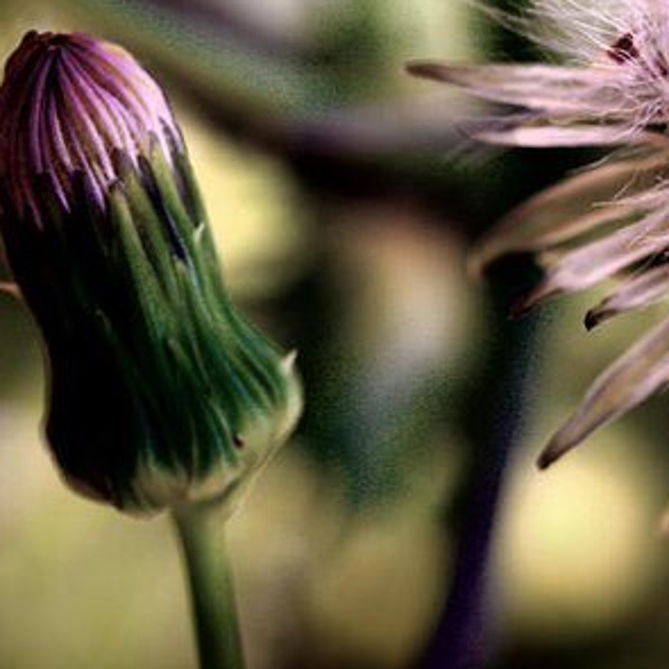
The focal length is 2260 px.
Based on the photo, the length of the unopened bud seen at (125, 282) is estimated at 1.5 cm.
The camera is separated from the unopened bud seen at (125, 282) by 6.6 cm.
